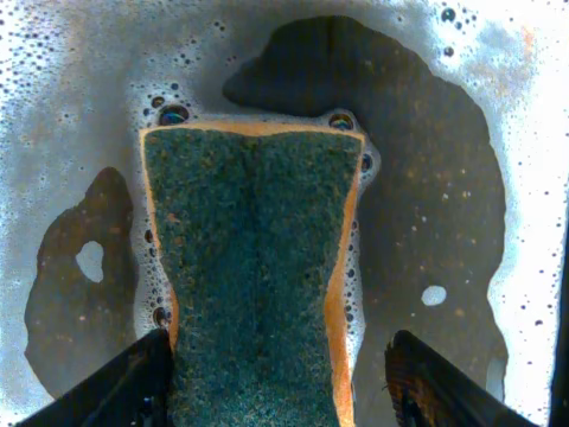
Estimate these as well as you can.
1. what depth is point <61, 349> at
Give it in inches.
4.2 in.
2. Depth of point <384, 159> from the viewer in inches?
4.3 in.
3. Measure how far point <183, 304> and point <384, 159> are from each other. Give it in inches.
2.6 in.
